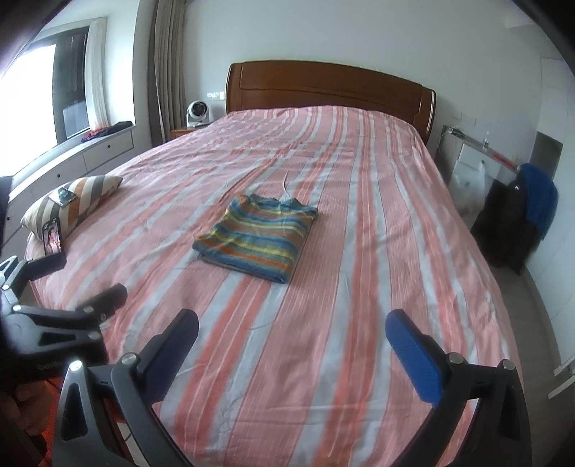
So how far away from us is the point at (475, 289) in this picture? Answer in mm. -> It's about 363 mm away.
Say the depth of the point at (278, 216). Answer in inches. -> Somewhere near 19.8 in.
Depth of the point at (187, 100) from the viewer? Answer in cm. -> 181.6 cm or so.
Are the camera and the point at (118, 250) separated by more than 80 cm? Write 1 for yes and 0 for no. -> 0
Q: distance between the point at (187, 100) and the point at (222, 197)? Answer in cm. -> Straight line: 212.0 cm.
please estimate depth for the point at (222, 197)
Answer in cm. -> It's roughly 56.4 cm from the lens.
